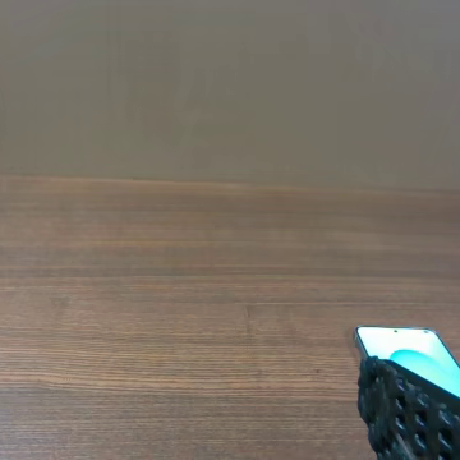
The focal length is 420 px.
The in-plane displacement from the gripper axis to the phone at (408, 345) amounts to 19.2 centimeters to the right and 16.1 centimeters down.
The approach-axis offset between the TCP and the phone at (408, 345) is 19.2 centimeters.
